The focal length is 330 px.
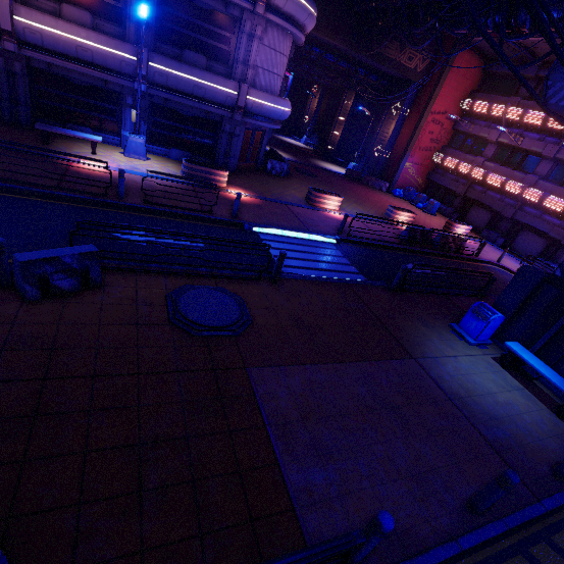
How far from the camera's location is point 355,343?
8.82 meters

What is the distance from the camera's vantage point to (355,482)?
531 centimetres

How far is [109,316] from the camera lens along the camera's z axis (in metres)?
6.92

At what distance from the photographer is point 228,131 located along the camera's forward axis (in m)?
19.0

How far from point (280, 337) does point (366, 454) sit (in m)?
3.26

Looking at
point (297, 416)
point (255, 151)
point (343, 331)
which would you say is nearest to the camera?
point (297, 416)

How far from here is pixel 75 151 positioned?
15.2m

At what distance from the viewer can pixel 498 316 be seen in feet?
34.2

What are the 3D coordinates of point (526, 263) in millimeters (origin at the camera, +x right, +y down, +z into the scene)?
(18308, -1304, 24385)

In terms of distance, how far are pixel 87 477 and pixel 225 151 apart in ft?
61.3

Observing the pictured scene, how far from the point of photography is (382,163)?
33428 millimetres

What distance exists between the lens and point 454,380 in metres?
8.69

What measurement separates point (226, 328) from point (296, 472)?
348cm

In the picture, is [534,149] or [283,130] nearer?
[534,149]

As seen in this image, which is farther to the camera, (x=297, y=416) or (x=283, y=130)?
(x=283, y=130)

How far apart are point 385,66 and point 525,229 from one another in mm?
17521

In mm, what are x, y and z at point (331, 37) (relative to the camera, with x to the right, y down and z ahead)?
(3778, -18332, 25454)

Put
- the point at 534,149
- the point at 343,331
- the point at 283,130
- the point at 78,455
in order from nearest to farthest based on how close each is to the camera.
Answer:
the point at 78,455 < the point at 343,331 < the point at 534,149 < the point at 283,130

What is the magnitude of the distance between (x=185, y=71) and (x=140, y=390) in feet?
53.1

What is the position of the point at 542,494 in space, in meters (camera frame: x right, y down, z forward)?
(5.18, 4.24, 6.27)

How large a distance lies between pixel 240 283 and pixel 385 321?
473 centimetres

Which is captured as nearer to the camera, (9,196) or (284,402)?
(284,402)

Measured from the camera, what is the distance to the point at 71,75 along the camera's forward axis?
15.8 m
